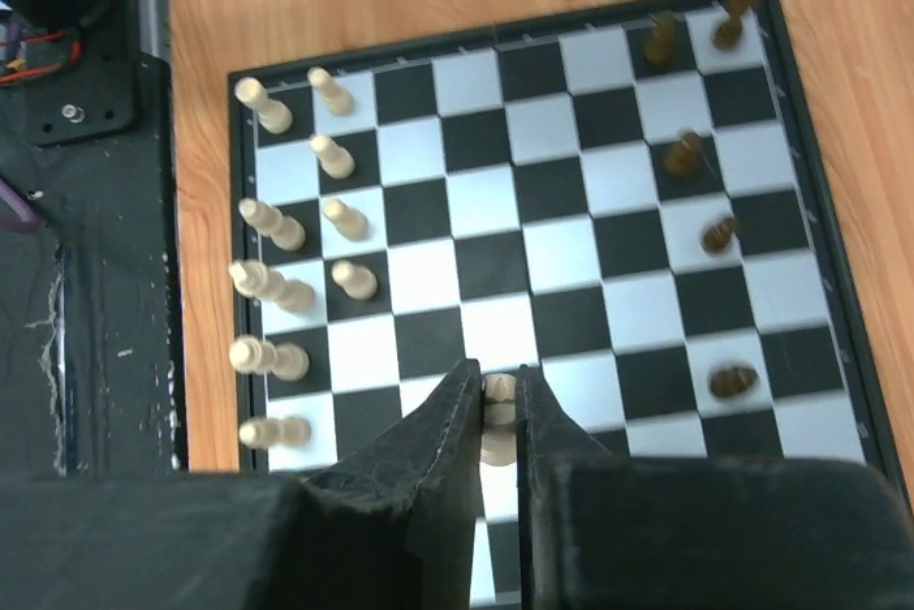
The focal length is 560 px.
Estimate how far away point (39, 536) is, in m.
0.032
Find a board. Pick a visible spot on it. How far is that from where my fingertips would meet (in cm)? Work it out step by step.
Where the fingertips would meet: at (499, 377), depth: about 14.9 cm
Board: at (544, 267), depth: about 28.6 cm
Ahead = object depth - fingertip depth = 28.6 - 14.9 = 13.7 cm
Right of the fingertips: about 1.8 cm
Down from the fingertips: about -3.9 cm
Distance = sqrt(ahead^2 + right^2 + down^2) = sqrt(13.7^2 + 1.8^2 + (-3.9)^2) = 14.4 cm
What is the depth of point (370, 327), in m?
0.289
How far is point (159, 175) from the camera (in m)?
0.340
